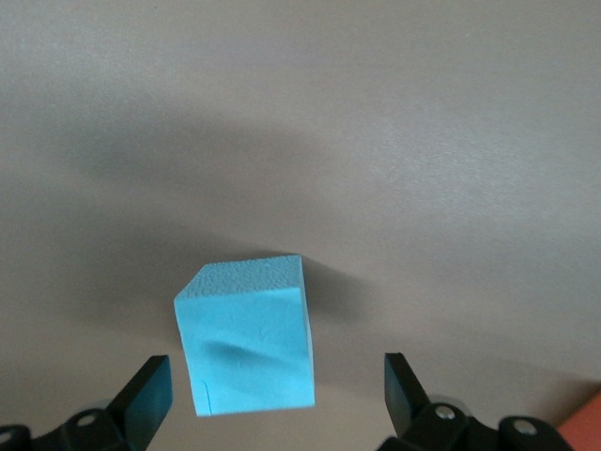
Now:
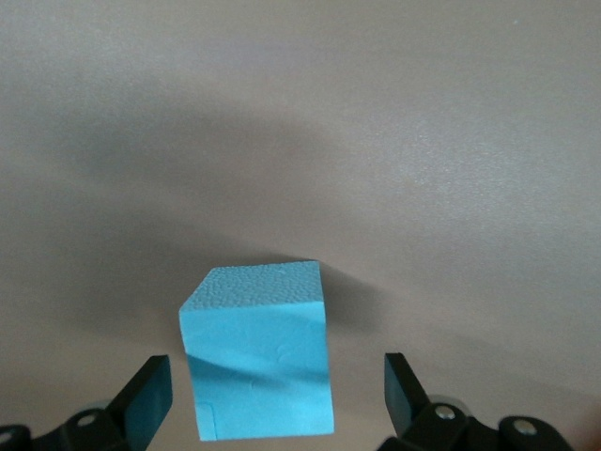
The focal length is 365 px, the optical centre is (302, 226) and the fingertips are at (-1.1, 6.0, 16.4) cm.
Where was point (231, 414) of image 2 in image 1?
[223, 391]
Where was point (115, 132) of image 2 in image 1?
[114, 145]
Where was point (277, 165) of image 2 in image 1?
[261, 170]
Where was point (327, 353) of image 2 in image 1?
[309, 336]
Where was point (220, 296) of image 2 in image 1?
[210, 287]
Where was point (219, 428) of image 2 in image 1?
[213, 404]
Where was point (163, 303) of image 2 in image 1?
[160, 297]
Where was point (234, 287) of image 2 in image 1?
[223, 279]
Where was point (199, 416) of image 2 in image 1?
[195, 393]
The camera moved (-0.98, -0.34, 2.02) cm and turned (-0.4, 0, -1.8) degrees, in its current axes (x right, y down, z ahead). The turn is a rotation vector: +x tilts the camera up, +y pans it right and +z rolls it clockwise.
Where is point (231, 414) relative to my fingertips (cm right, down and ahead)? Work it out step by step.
Same point in image 1: (223, 391)
Lens distortion: small
Without the rotation = (223, 391) rotated by (0.4, 0, 1.8) degrees = (218, 385)
Disparity in y = 385 - 414 = -29 px
Pixels from centre = 385 - 226 = 159 px
Depth = (focal length * move down - pixels from centre * move ahead) / disparity = (365 * (-0.34) - 159 * 2.02) / (-29) = (-124.1 - 321.18) / (-29) = -445.28 / (-29) = 15.4 cm
Right of the camera = (x - centre x) * depth / focal length = (231 - 302) * 15.4 / 365 = -3.0 cm
Down from the camera = (y - centre y) * depth / focal length = (414 - 226) * 15.4 / 365 = 7.9 cm
Offset = (right, down, depth) - fingertips = (-3.0, 7.9, 15.4) - (-1.1, 6.0, 16.4) = (-1.9, 1.9, -1.0) cm
If I closed now, would that point be between the fingertips? no
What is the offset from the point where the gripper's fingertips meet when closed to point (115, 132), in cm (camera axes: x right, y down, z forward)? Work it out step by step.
Same point in image 1: (114, 145)
Lens distortion: small
Without the rotation = (114, 145) rotated by (0.4, 0, 1.8) degrees = (116, 136)
Disparity in y = 136 - 132 = 4 px, too small to triangulate
Depth ~ 18.5 cm
Right of the camera = (x - centre x) * depth / focal length = (115 - 302) * 18.5 / 365 = -9.5 cm
Down from the camera = (y - centre y) * depth / focal length = (132 - 226) * 18.5 / 365 = -4.8 cm
Offset = (right, down, depth) - fingertips = (-9.5, -4.8, 18.5) - (-1.1, 6.0, 16.4) = (-8.4, -10.8, 2.1) cm
If I closed now, would that point be between the fingertips? no
